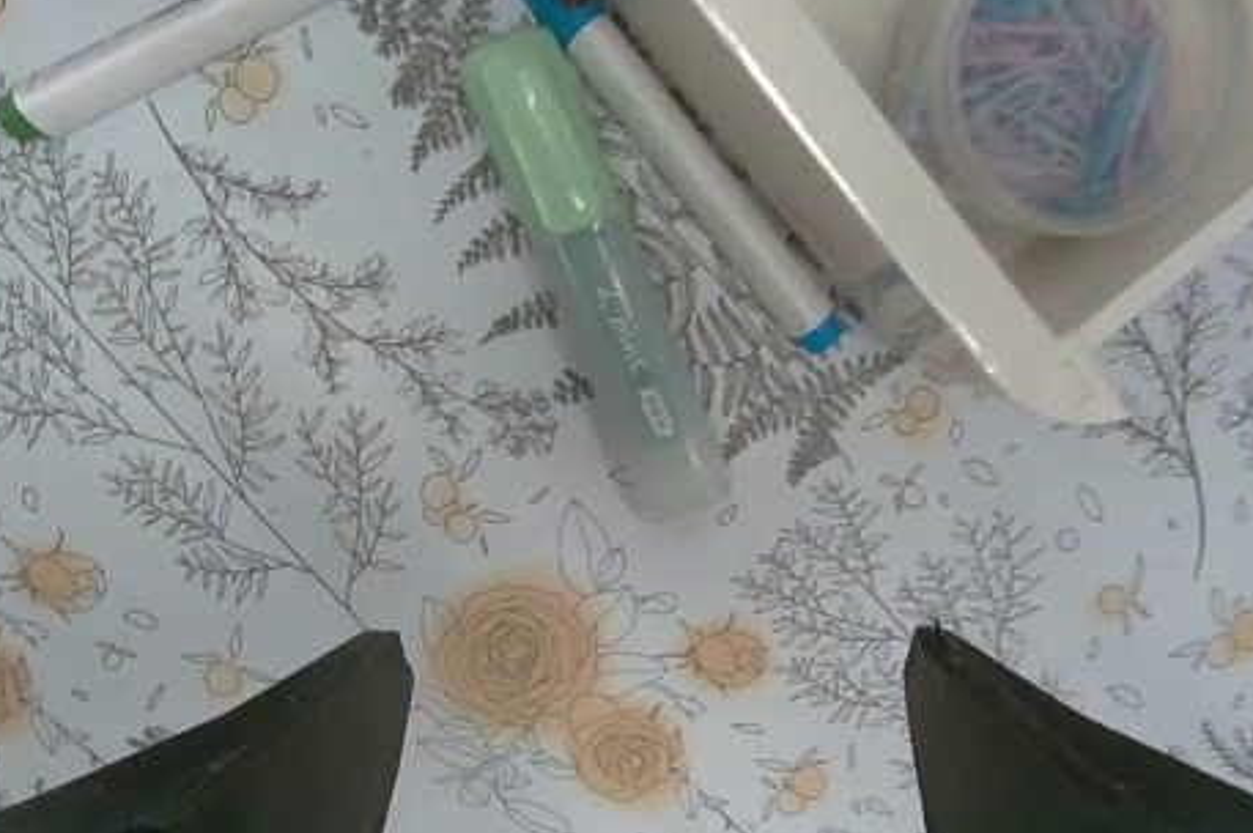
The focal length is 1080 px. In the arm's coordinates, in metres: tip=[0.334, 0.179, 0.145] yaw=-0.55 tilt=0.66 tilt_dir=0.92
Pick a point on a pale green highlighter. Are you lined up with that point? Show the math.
Pale green highlighter: pixel (596, 286)
Where the gripper would land, going straight down: (622, 482)
Offset right in the picture ≈ -0.007 m
Offset up in the picture ≈ 0.050 m
Picture right, in the arm's axes = (cos(yaw), sin(yaw)) = (cos(-0.55), sin(-0.55)) = (0.853, -0.523)
Picture up, in the arm's axes = (-sin(yaw), cos(yaw)) = (0.523, 0.853)
Move = offset right × picture right + offset up × picture up = -0.007 × (0.853, -0.523) + 0.050 × (0.523, 0.853) = (0.020, 0.046) m
Goal = tip + move = (0.334, 0.179) + (0.020, 0.046) = (0.354, 0.225) m
Length of the move = √(0.020² + 0.046²) = 0.050 m
Lined up (within 0.02 m)? 0.050 ≥ 0.02, so no
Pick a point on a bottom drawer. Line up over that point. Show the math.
Bottom drawer: pixel (884, 149)
Where the gripper would land, going straight down: (622, 482)
Offset right in the picture ≈ 0.043 m
Offset up in the picture ≈ 0.073 m
Picture right, in the arm's axes = (cos(yaw), sin(yaw)) = (cos(-0.55), sin(-0.55)) = (0.853, -0.523)
Picture up, in the arm's axes = (-sin(yaw), cos(yaw)) = (0.523, 0.853)
Move = offset right × picture right + offset up × picture up = 0.043 × (0.853, -0.523) + 0.073 × (0.523, 0.853) = (0.075, 0.040) m
Goal = tip + move = (0.334, 0.179) + (0.075, 0.040) = (0.409, 0.219) m
Length of the move = √(0.075² + 0.040²) = 0.085 m
Lined up already (within 0.02 m)? 0.085 ≥ 0.02, so no
